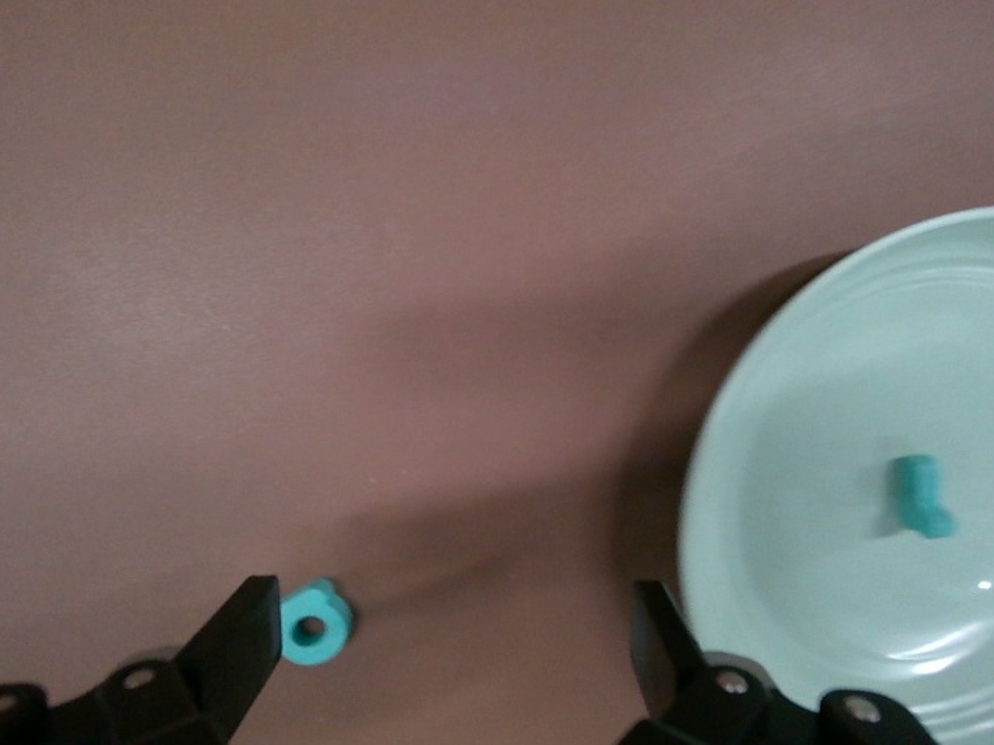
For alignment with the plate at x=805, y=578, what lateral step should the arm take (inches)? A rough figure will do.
Right 5 inches.
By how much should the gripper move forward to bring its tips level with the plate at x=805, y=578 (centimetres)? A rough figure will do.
4 centimetres.
